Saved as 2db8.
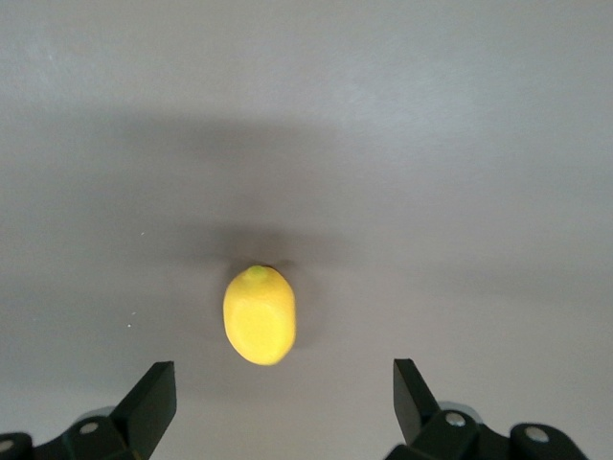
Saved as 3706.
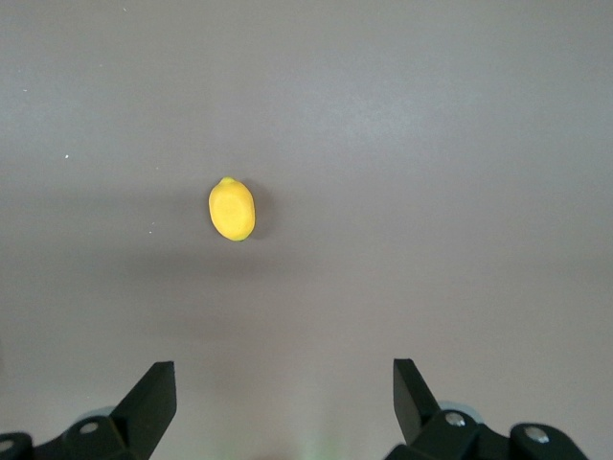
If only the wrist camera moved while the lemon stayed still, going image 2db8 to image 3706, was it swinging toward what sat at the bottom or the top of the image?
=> the bottom
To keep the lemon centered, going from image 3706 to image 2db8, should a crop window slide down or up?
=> down
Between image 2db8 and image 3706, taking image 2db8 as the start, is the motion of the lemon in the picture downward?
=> no
